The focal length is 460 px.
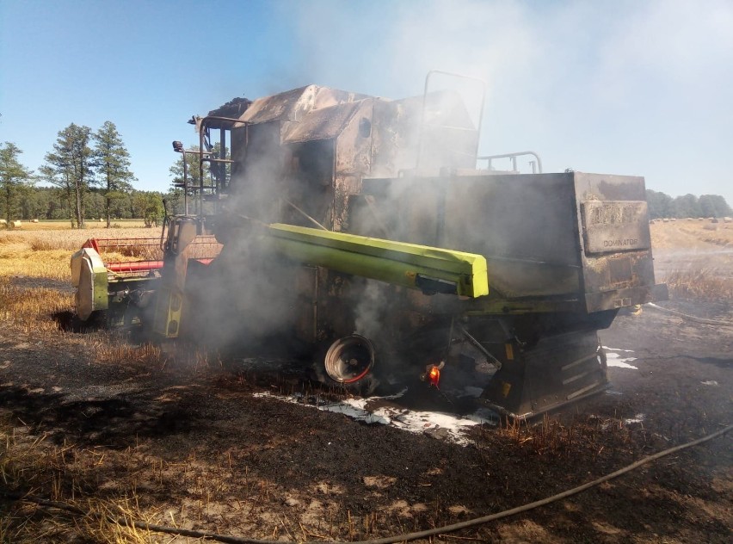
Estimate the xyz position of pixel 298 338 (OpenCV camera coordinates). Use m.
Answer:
(-1.05, 1.04, 7.11)

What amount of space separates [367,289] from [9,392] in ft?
14.8

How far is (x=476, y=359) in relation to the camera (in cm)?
697

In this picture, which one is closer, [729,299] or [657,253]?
[729,299]

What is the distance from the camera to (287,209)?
7254mm

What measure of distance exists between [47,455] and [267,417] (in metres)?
1.95

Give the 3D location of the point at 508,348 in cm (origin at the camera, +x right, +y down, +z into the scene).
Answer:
(154, 83, 496)

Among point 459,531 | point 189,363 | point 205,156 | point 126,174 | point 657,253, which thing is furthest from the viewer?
point 126,174

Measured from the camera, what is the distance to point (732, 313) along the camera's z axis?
9789 mm

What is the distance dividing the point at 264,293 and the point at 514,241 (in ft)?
13.7

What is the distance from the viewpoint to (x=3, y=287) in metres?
11.5

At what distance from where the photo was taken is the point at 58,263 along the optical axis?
1758 centimetres

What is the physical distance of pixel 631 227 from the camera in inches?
199

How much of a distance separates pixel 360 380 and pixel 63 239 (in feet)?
87.0

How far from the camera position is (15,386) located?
18.5ft

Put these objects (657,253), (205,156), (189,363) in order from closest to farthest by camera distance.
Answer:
(189,363) → (205,156) → (657,253)

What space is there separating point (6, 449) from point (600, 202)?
6.07m

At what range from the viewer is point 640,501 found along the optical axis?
135 inches

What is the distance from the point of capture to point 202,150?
287 inches

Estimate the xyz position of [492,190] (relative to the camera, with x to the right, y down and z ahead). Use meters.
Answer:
(1.41, -0.91, 5.09)

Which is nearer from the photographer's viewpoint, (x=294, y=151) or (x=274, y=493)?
(x=274, y=493)

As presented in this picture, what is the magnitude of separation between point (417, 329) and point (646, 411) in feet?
9.03

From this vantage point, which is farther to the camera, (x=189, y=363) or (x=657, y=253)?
(x=657, y=253)
